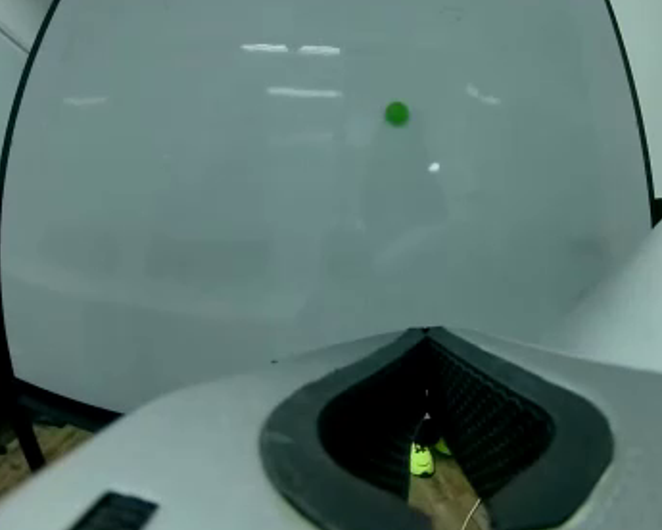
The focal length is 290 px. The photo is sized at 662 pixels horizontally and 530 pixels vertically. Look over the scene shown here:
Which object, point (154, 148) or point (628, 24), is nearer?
point (154, 148)

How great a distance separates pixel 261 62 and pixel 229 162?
0.141 metres

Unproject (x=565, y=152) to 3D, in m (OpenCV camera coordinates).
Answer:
(0.369, -0.166, 0.336)

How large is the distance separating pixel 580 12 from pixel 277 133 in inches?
26.16

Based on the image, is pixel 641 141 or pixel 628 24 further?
pixel 628 24

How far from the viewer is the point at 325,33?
0.326m

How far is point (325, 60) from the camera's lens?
0.331 metres

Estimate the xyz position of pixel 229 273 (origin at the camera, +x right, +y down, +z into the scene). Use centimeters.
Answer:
(-12.3, 1.3, 36.7)

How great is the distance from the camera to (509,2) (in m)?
0.305

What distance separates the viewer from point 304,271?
36.4cm

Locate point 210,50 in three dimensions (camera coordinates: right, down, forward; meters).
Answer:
(-0.185, -0.275, 0.333)

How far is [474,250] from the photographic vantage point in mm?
355

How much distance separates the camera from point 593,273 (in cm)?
35.8

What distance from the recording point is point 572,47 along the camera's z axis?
1.017 feet

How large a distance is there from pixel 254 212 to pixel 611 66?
0.724m

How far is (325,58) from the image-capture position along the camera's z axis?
33.1 cm

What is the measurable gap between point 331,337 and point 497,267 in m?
0.239

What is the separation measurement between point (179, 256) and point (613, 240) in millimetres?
667

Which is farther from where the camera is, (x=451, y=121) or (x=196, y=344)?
(x=196, y=344)

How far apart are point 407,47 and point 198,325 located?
46.7 cm

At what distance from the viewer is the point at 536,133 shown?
1.096 ft
